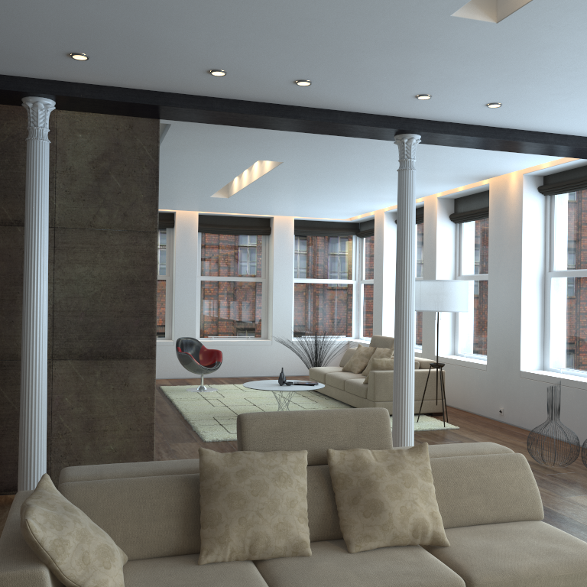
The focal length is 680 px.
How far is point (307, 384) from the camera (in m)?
8.500
